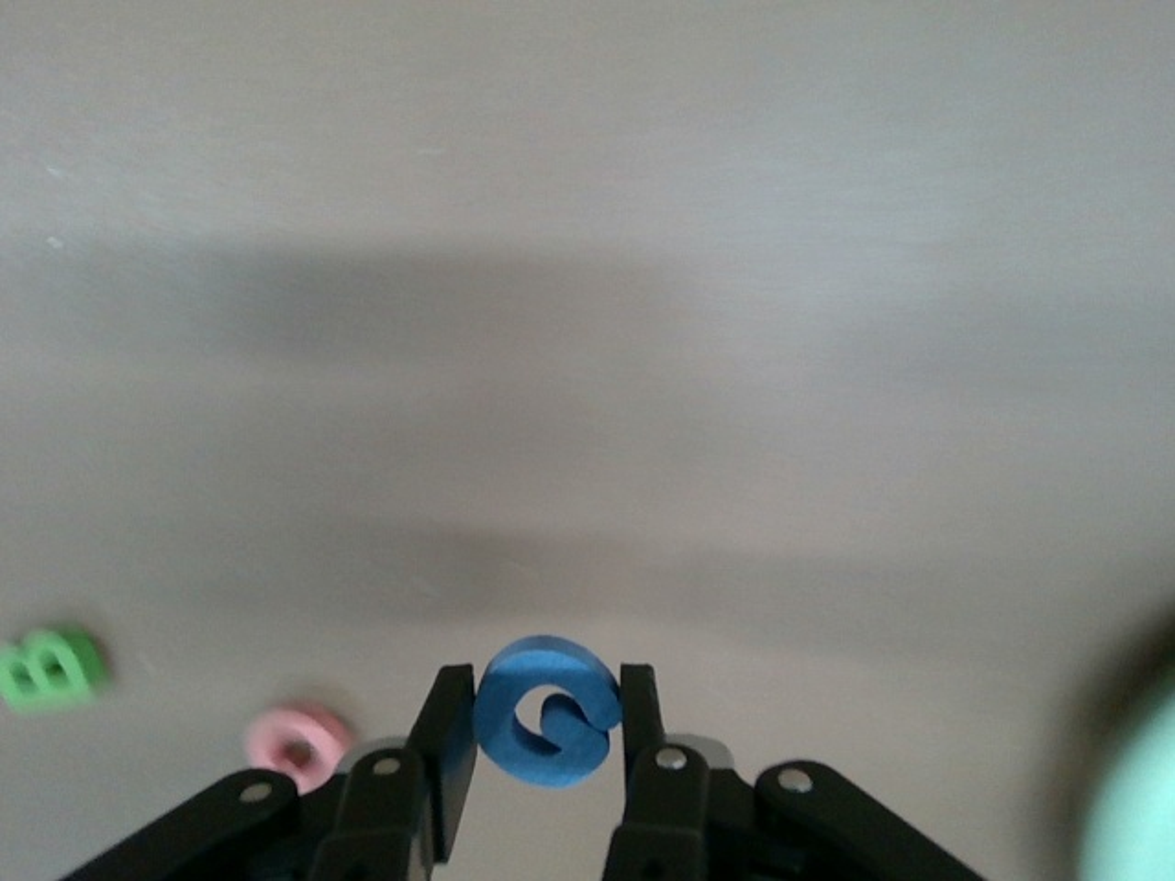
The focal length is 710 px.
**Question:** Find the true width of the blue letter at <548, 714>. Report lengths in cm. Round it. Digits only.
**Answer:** 3

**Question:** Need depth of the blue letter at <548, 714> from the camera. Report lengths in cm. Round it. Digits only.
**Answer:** 15

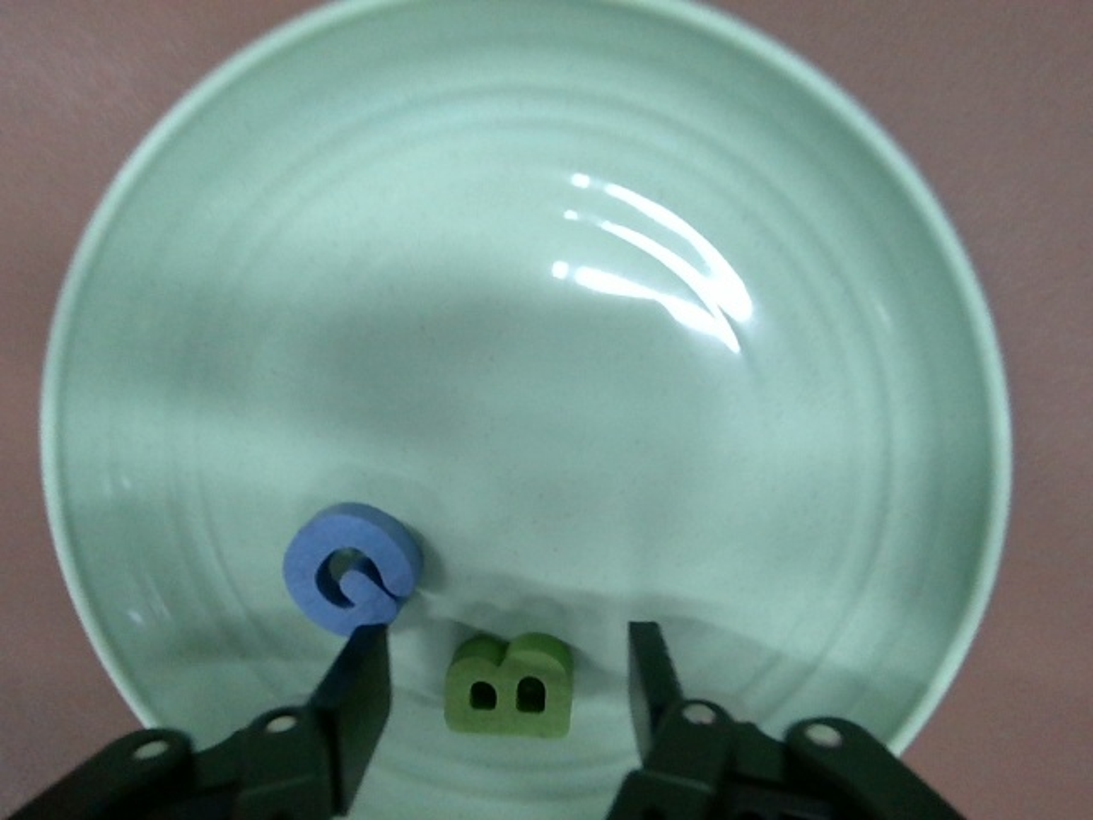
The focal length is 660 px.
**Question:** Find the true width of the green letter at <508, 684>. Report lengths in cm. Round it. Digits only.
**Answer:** 2

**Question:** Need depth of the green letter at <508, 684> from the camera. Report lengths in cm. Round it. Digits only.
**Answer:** 15

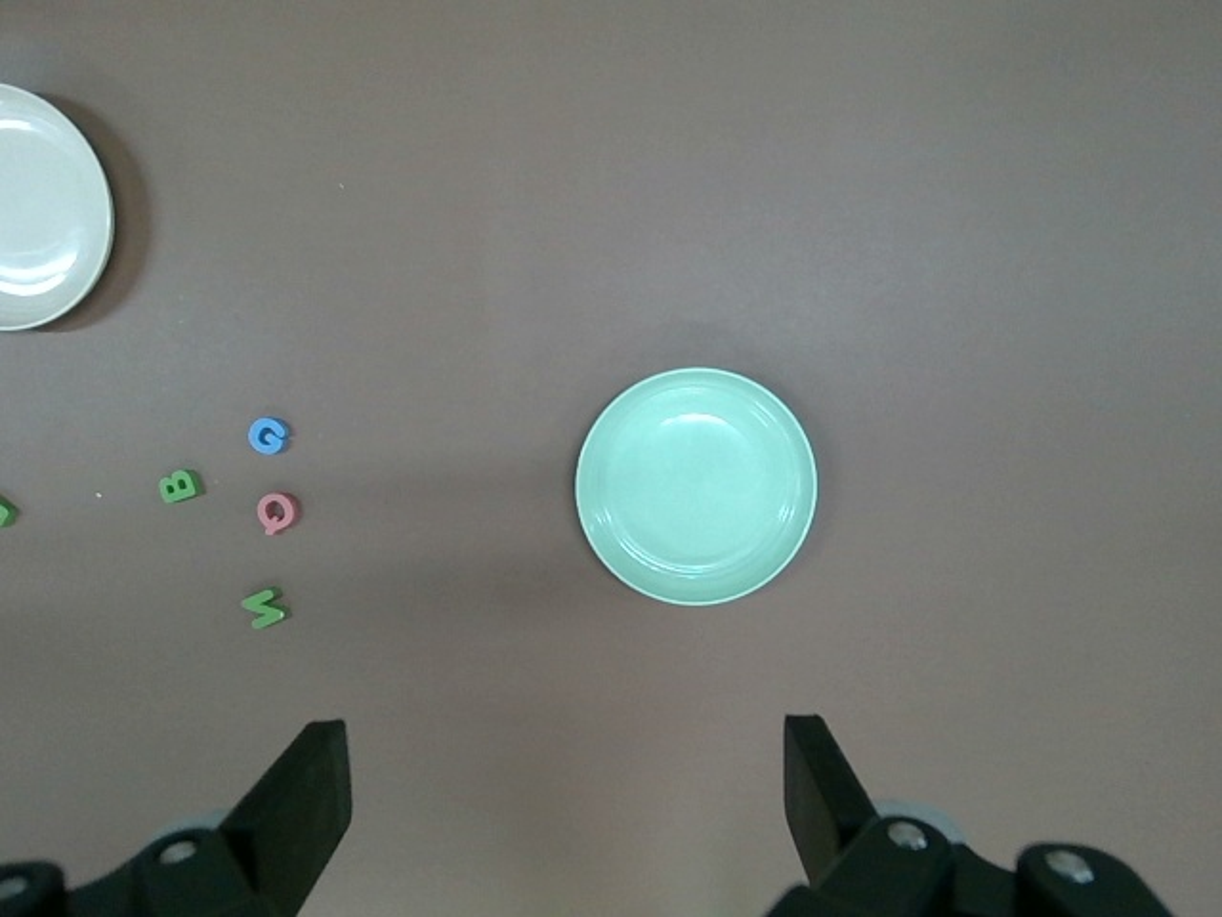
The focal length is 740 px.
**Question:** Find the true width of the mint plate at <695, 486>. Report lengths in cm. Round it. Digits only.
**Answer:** 20

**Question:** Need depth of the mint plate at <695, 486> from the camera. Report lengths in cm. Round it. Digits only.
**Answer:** 63

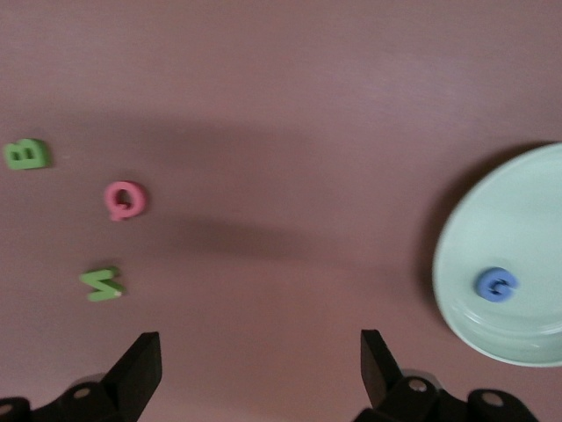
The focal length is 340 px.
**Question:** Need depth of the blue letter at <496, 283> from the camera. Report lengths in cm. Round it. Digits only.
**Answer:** 30

